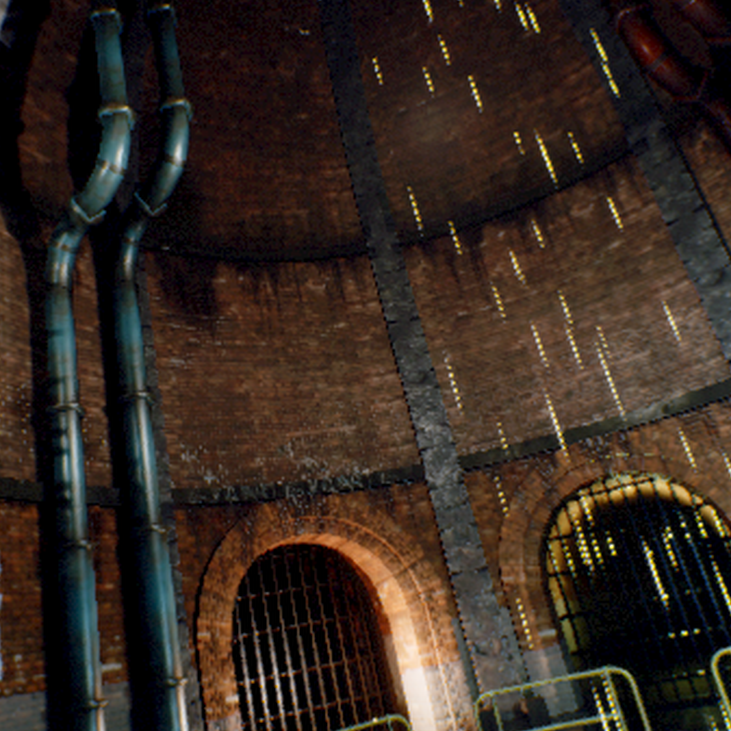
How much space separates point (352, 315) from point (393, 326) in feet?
2.93

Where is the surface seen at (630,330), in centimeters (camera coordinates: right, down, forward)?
(476, -62, 1319)

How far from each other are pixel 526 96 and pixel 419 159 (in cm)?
248

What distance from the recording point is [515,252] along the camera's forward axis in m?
14.5

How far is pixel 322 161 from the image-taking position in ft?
50.7

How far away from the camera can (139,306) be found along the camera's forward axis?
1185 centimetres

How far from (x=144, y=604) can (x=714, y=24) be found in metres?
11.8

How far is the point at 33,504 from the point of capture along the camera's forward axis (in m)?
9.24

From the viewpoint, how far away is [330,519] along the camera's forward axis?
12526 mm

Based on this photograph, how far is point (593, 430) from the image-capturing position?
12.9 metres

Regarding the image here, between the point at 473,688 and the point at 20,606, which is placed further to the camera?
the point at 473,688

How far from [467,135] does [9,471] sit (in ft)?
37.5

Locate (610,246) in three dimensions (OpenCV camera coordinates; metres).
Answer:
(4.58, -2.25, 13.73)

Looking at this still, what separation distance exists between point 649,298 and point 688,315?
75 cm

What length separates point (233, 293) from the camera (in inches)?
539

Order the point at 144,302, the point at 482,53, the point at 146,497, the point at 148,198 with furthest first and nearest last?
the point at 482,53, the point at 144,302, the point at 148,198, the point at 146,497

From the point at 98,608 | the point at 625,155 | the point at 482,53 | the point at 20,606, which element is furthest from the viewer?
the point at 482,53

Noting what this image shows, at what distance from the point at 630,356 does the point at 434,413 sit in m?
3.64

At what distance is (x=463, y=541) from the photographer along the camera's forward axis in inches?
495

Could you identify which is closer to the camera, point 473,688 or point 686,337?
point 473,688

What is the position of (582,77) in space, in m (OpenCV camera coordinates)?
(4.26, -5.76, 14.48)

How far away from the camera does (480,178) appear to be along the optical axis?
599 inches

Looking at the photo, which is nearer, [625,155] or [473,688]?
[473,688]
